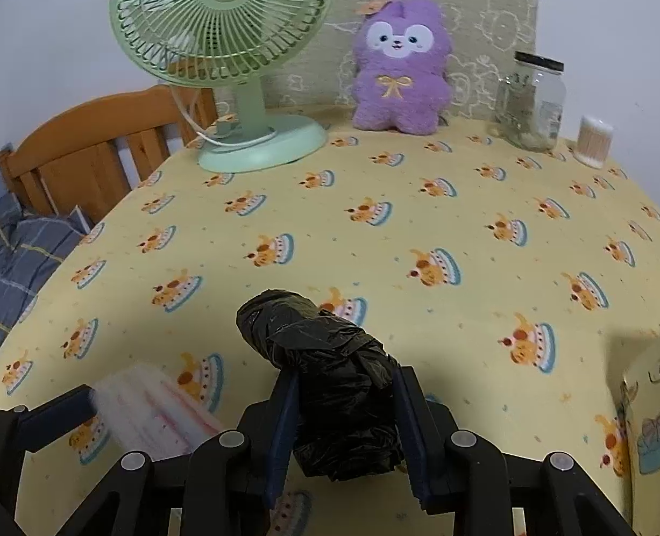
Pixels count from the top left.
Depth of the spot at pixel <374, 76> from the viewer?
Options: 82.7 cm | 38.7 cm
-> 38.7 cm
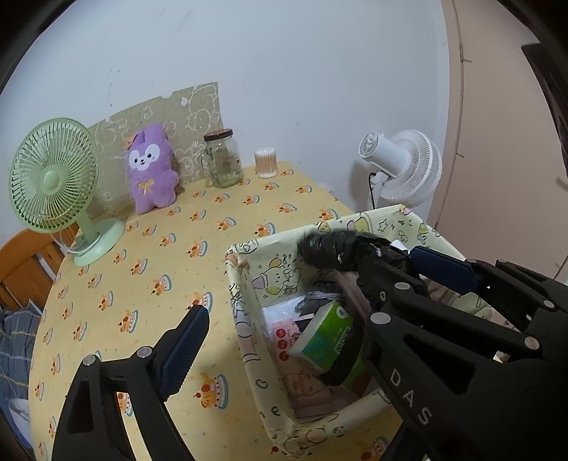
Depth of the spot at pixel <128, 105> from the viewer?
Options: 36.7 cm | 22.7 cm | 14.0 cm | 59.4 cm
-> 36.7 cm
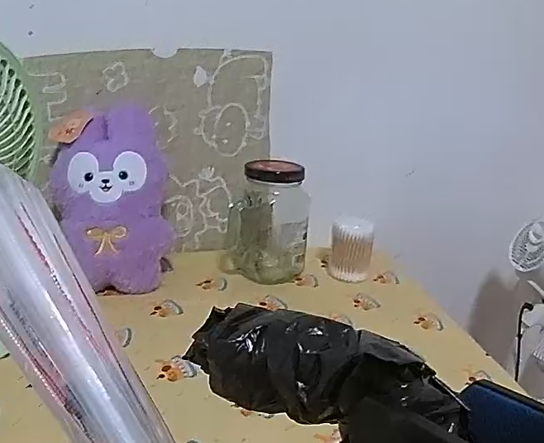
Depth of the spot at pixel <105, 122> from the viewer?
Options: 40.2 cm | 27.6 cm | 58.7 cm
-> 58.7 cm
